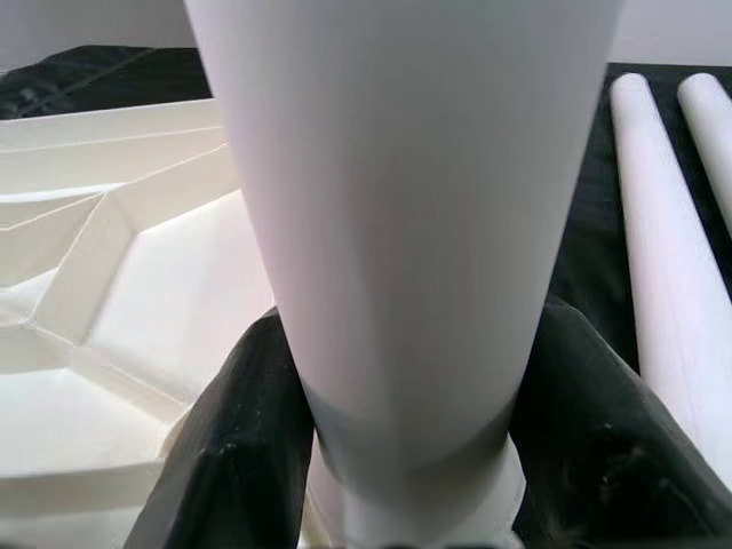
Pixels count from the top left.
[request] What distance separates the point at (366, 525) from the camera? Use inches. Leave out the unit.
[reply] 3.1
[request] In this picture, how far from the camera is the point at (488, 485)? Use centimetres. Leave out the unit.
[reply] 7.7
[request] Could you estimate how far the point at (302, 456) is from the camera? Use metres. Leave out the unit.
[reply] 0.066
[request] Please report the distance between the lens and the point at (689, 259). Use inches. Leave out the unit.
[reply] 9.0
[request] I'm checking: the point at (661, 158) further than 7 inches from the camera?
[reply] Yes
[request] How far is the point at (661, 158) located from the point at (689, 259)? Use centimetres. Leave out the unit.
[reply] 10.0
